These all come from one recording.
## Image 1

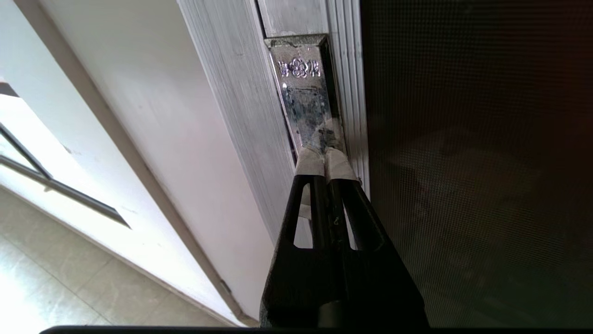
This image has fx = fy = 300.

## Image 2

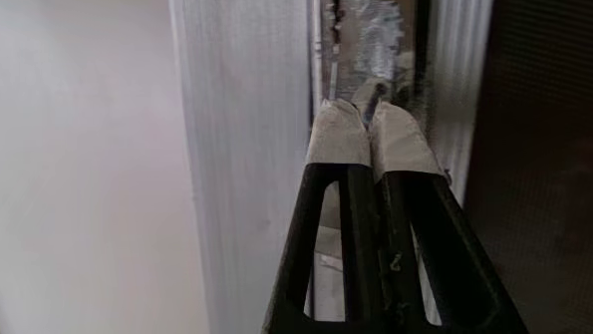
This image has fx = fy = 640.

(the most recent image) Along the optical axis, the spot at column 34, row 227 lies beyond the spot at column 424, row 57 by 25 inches.
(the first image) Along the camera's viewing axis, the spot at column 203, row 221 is 37 inches out.
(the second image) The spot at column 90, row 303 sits 31 inches from the camera.
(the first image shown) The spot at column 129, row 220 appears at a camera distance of 50 inches.
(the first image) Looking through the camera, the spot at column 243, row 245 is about 34 inches away.
